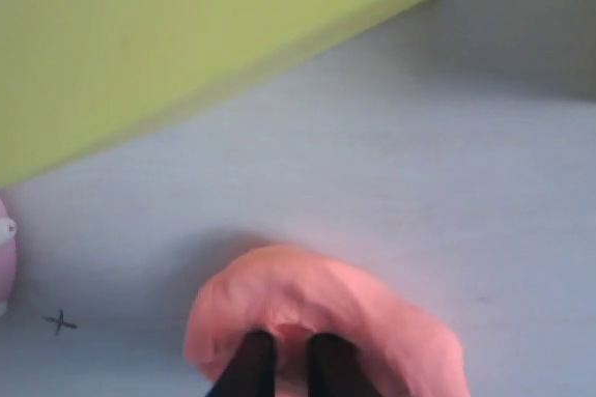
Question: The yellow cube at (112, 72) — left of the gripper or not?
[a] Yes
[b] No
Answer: a

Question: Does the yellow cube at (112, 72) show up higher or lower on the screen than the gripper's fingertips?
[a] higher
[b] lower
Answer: a

